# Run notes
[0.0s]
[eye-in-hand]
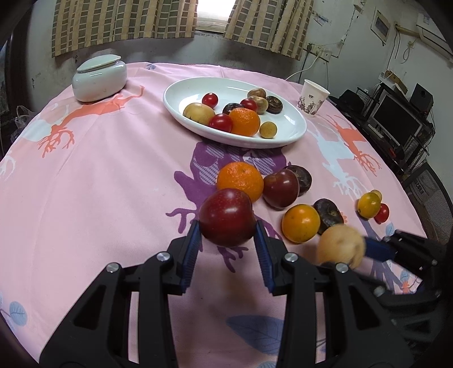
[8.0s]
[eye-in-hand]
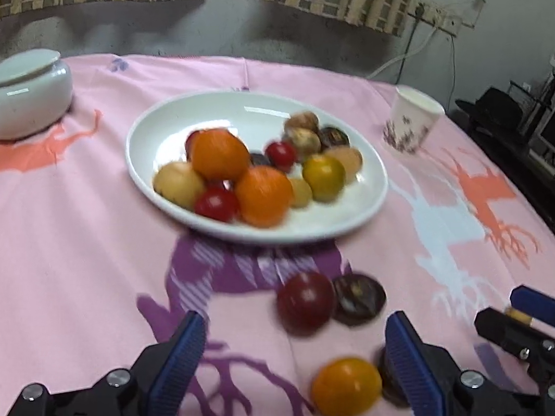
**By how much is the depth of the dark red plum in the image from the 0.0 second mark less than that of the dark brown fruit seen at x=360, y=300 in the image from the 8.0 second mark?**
10.7 cm

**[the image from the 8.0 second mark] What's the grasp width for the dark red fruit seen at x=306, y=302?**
About 3.7 cm

